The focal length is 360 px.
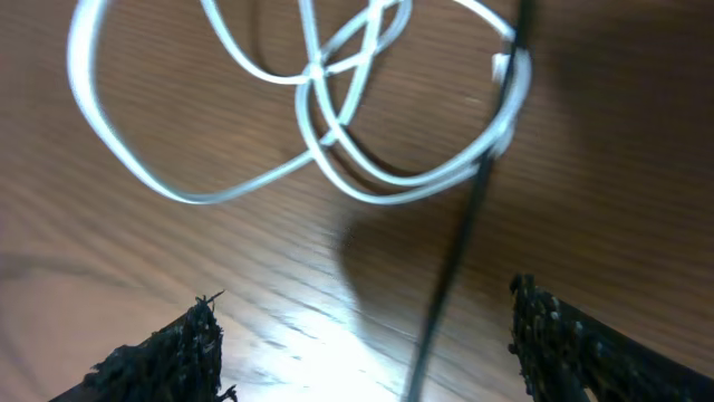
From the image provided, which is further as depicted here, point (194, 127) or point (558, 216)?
point (194, 127)

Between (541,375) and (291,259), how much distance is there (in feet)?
0.356

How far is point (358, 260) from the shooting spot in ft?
0.493

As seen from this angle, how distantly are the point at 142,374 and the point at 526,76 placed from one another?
0.499 feet

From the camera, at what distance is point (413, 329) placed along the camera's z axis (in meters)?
0.142

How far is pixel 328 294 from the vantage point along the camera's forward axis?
15.2 centimetres

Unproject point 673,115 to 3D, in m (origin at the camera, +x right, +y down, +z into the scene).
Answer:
(0.115, -0.030, 0.128)

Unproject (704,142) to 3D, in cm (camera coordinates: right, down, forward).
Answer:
(12.3, -2.0, 12.6)

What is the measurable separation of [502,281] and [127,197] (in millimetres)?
178

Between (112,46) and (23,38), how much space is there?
0.209ft

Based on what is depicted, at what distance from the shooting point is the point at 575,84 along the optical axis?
137mm

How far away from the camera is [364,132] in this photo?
154 millimetres

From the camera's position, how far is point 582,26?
0.138 metres

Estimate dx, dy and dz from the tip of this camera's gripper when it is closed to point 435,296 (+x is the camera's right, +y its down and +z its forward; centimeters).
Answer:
(3.2, 0.3, 4.7)

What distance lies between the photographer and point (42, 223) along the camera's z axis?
0.192 metres

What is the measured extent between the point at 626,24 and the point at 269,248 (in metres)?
0.167

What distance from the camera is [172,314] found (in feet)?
0.553

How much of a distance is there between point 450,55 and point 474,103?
2.3 cm

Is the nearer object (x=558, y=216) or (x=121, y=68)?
(x=558, y=216)

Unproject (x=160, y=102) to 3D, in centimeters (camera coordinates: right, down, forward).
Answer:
(-9.7, -4.9, 18.1)

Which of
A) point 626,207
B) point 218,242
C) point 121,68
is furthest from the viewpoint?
point 121,68

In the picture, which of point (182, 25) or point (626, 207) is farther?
point (182, 25)

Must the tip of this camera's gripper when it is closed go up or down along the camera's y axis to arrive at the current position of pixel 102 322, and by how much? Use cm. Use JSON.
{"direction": "down", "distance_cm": 2.6}

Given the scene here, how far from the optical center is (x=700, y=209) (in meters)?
0.124

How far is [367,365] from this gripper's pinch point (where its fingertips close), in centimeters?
6.0

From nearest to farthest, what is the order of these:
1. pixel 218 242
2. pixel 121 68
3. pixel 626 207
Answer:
pixel 626 207
pixel 218 242
pixel 121 68

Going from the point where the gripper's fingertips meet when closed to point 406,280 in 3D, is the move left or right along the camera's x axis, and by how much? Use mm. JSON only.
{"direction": "right", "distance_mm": 21}
